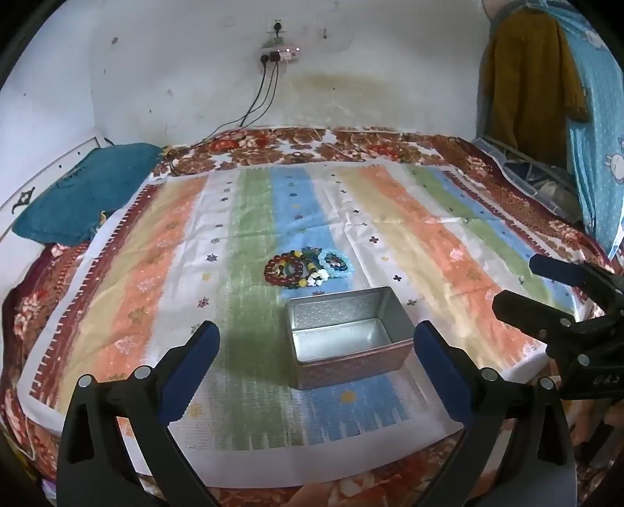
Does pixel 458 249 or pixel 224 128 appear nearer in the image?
pixel 458 249

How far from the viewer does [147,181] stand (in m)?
0.72

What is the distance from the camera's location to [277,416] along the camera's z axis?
0.22m

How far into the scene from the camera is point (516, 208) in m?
0.72

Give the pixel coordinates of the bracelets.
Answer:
[308, 269]

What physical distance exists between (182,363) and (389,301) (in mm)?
281

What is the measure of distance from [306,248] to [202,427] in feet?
1.20

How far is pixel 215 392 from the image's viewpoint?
238mm

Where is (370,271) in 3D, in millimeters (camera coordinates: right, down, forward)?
(98, 26, 424)

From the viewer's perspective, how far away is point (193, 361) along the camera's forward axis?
8.2cm

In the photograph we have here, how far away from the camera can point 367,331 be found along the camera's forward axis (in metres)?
0.33

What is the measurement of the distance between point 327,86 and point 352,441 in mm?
1196

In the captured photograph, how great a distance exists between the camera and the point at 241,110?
89.4 cm

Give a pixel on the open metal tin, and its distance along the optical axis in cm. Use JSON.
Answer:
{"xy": [347, 339], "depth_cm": 31.8}

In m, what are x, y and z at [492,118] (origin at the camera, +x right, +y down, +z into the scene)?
(0.980, -0.773, 0.891)

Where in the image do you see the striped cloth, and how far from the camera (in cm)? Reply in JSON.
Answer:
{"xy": [449, 242], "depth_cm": 50.6}

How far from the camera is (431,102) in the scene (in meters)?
0.98

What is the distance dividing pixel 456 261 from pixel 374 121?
0.90 m

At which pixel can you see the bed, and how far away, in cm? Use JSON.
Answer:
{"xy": [371, 144], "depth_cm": 95.4}

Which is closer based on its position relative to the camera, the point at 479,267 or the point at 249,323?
the point at 249,323

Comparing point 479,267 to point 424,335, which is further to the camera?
point 479,267
